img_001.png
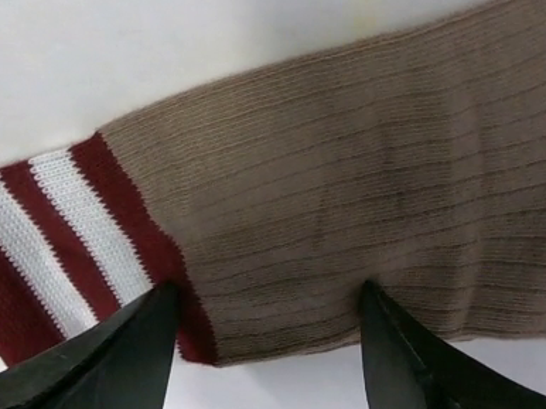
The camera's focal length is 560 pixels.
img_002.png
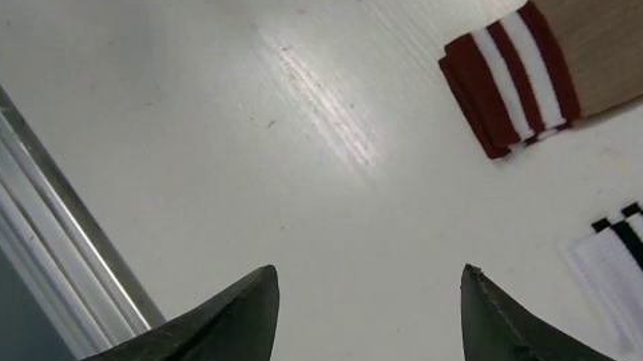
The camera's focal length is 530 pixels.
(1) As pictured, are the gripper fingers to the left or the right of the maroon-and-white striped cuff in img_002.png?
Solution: left
